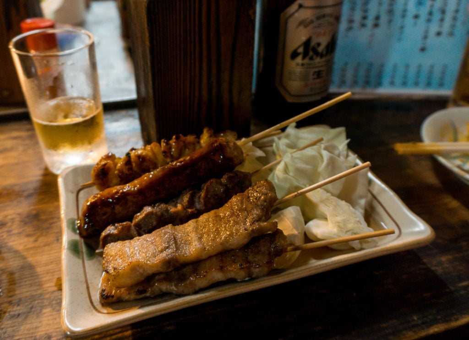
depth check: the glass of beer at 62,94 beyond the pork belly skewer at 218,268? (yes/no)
yes
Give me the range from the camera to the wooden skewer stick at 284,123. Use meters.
0.333 m
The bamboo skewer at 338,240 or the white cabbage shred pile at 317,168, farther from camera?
the white cabbage shred pile
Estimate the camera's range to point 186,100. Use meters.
0.358 m
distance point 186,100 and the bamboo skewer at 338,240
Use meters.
0.145 m
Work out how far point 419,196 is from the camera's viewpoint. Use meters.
0.382 m
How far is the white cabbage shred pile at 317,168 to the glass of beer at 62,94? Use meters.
0.190 m
